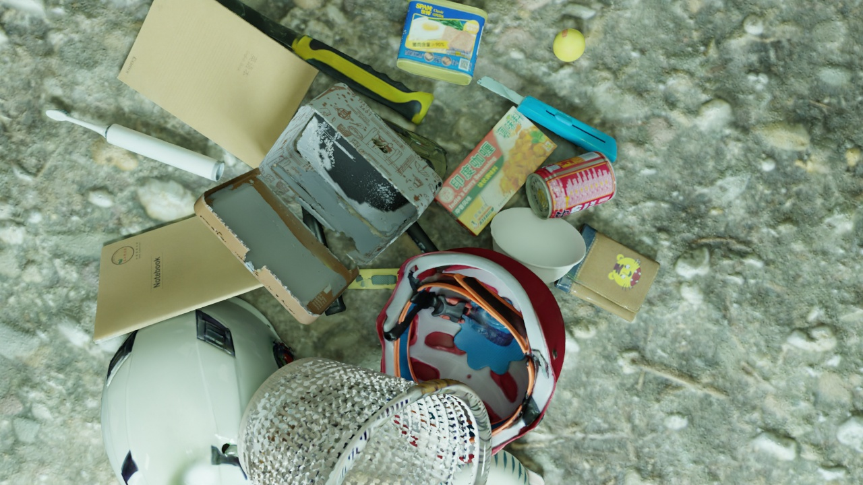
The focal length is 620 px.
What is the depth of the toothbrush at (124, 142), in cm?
76.3
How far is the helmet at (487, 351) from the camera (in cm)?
70.0
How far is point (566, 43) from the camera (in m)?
0.77
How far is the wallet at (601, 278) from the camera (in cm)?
79.3
